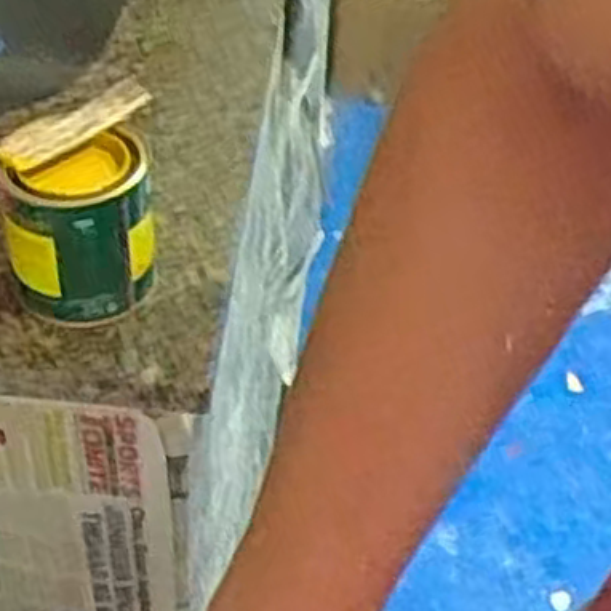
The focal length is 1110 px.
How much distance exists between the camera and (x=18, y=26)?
1.268m

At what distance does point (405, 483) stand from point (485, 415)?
0.123 ft

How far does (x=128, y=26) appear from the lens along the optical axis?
0.779 meters

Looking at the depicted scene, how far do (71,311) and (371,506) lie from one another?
0.210 m

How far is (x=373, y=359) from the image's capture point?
0.388m

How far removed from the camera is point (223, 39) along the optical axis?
2.536ft

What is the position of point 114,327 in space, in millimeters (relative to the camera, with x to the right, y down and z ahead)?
(-94, 11, 538)

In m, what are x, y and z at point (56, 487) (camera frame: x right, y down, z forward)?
(-0.138, 0.101, 0.602)

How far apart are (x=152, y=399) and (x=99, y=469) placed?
9.5 centimetres

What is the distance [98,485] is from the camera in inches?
23.62

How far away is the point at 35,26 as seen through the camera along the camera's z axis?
1299mm

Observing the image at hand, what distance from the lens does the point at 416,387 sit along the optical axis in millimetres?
389

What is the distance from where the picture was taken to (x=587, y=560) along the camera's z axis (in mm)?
1637

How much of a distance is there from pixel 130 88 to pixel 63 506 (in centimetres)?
23.5

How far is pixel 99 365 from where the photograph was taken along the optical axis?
522 mm

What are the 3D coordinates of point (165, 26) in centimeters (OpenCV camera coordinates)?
(-9.9, -19.7, 78.2)
